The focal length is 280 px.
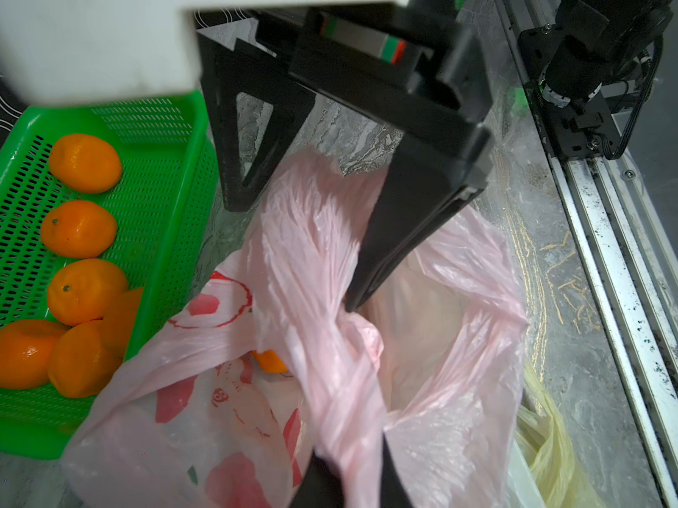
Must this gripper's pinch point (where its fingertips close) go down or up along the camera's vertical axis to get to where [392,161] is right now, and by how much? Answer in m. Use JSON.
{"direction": "up", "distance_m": 0.073}

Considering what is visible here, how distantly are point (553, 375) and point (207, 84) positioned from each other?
367 millimetres

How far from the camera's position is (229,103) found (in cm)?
12.9

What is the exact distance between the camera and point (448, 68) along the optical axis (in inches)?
2.80

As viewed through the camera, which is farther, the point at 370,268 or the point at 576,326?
the point at 576,326

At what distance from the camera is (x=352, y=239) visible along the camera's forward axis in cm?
10.8

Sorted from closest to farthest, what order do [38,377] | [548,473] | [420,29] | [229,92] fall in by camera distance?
[420,29] → [229,92] → [548,473] → [38,377]

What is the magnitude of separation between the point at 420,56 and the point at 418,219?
42 millimetres

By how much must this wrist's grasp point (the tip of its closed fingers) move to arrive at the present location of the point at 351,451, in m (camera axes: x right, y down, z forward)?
(-0.003, -0.003, -0.030)

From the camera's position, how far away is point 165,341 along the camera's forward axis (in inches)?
5.74

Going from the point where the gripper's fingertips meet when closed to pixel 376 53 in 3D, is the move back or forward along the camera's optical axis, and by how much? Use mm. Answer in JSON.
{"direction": "back", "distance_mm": 19}

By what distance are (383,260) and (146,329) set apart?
0.272 metres

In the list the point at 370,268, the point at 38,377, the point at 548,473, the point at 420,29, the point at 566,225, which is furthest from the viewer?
the point at 38,377

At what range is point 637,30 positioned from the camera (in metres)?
0.234

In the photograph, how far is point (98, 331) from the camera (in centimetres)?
34.0

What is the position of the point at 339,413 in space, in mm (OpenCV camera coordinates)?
(0, 40, 78)

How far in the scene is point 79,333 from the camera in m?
0.339

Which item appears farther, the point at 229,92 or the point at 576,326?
the point at 576,326

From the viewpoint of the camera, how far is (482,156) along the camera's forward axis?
0.074m

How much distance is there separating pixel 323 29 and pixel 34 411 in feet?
1.390

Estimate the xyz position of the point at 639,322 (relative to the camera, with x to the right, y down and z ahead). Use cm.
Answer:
(30.8, 6.6, 27.5)

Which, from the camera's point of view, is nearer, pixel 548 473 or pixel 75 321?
pixel 548 473

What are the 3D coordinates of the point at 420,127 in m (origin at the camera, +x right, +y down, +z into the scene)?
(0.023, -0.033, 0.076)

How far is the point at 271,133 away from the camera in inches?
6.32

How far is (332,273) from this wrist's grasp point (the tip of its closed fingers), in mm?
41

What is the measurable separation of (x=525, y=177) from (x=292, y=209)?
343mm

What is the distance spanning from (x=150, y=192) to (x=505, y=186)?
49.4 cm
